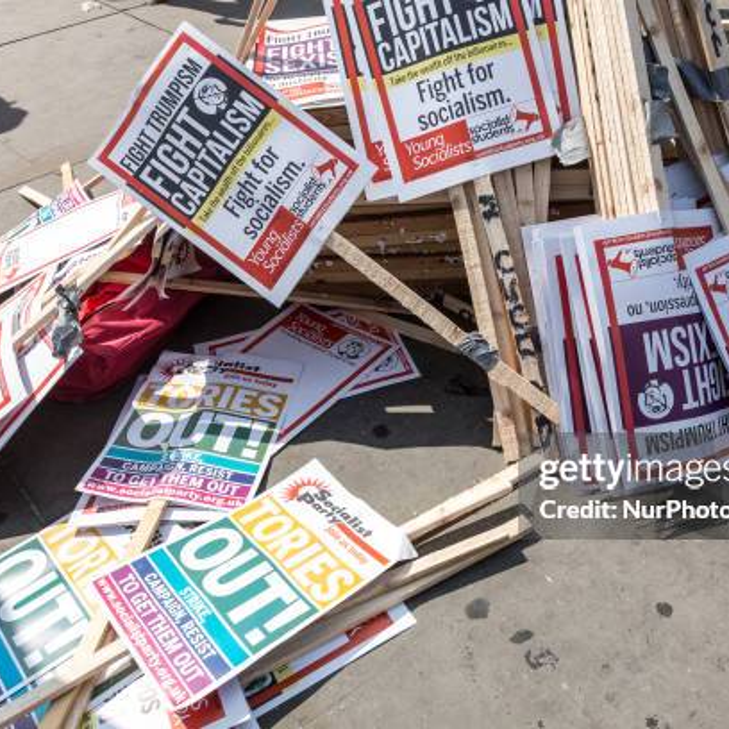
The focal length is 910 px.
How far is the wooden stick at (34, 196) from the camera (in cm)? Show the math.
Edge pixels: (18, 188), (49, 204)
True span: about 20.1 cm
Span in the image = sqrt((49 - 18)^2 + (204 - 188)^2) = 35 px
Distance = focal length * true span / span in the image = 910 * 20.1 / 35 = 522.6 cm
